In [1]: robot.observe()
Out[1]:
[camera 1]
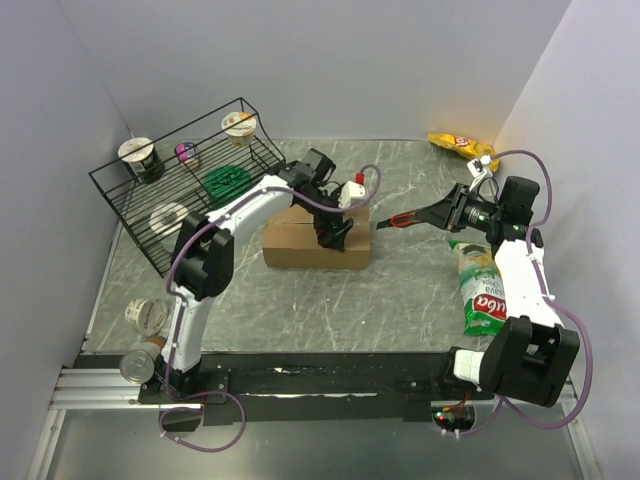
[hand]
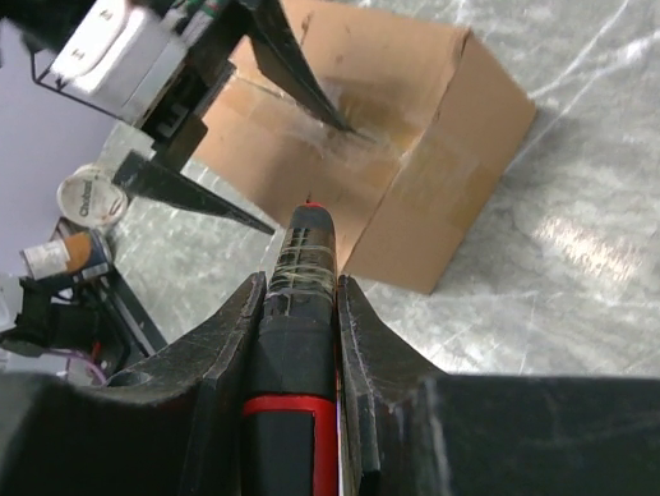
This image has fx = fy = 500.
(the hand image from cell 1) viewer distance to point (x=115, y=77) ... 19.5 cm
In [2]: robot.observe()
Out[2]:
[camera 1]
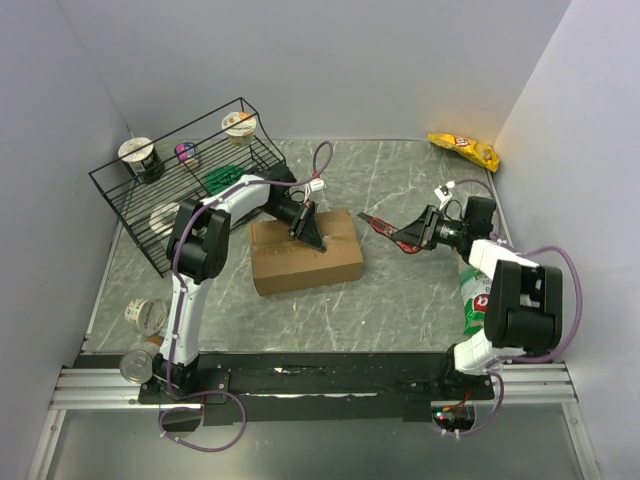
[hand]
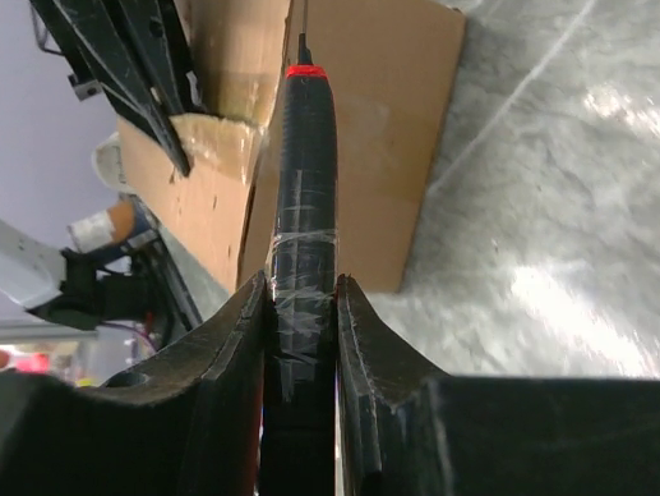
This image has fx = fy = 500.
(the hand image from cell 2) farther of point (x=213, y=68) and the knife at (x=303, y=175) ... point (x=213, y=68)
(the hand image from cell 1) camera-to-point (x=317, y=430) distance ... 10.4 cm
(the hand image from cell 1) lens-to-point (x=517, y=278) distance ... 34.1 cm
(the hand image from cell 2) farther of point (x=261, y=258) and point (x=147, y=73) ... point (x=147, y=73)
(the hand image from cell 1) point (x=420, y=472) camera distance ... 4.0 cm
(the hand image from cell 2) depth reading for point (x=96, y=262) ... 67.7 cm
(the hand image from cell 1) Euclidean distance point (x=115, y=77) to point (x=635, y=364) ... 30.6 cm
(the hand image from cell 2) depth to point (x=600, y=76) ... 20.5 cm
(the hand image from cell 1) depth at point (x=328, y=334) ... 12.0 cm
